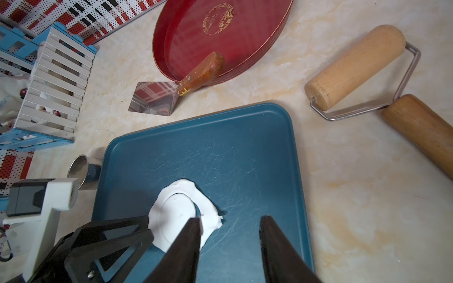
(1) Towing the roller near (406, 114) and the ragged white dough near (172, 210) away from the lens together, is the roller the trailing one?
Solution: yes
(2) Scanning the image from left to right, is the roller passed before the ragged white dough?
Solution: no
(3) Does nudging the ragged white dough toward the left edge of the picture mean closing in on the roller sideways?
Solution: no
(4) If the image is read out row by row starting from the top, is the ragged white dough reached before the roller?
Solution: no
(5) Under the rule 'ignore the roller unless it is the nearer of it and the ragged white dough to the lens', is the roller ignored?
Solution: no
